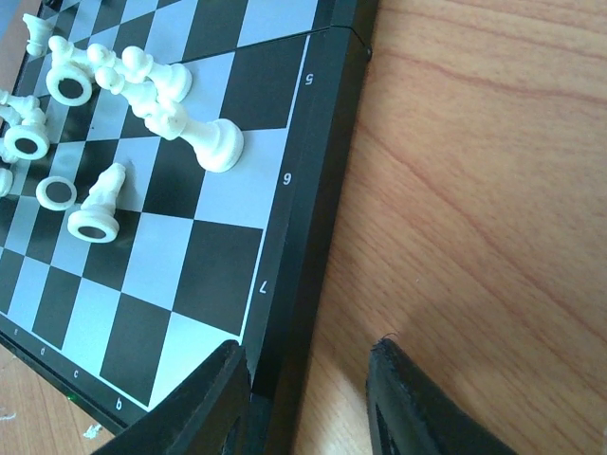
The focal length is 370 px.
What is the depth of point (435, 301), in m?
0.09
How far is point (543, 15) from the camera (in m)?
0.09
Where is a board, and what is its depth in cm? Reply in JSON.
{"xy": [115, 319], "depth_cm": 13.9}
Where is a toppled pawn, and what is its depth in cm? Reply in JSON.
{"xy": [93, 225], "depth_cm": 14.0}
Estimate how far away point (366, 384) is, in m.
0.10
